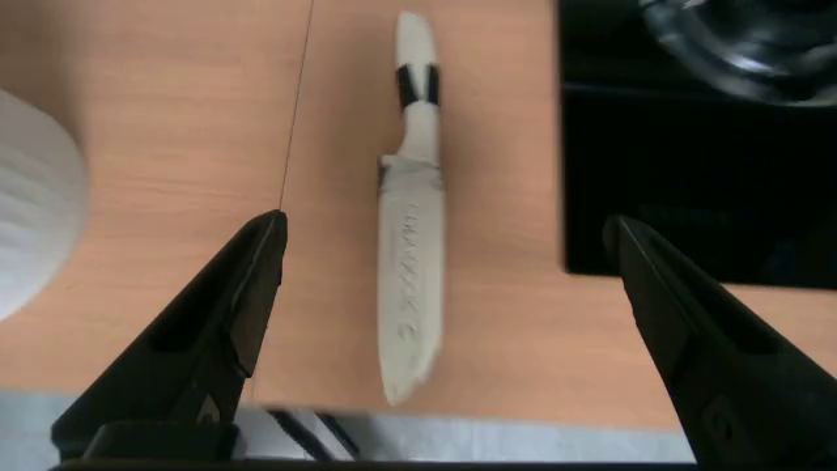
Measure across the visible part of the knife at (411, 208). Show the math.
True span ≈ 4.6 cm
Opposite edges: (378, 208), (444, 208)
Span in the image = 444 − 378 = 66 px
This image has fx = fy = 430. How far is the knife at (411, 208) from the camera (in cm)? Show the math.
Depth = focal length × true span ÷ span in the image = 430 × 4.6 ÷ 66 = 30.0 cm
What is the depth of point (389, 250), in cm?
29.1
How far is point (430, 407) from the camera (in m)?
0.271
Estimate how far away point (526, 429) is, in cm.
27.5
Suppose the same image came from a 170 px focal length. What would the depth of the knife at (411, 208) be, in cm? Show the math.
Depth = focal length × true span ÷ span in the image = 170 × 4.6 ÷ 66 = 11.8 cm
